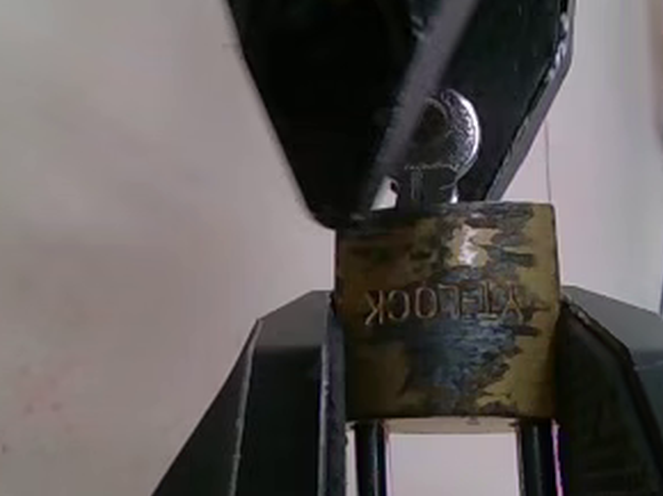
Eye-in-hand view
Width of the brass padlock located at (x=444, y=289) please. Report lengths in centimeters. 2.1 centimeters
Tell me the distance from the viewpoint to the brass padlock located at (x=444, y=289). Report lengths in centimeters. 9.0 centimeters
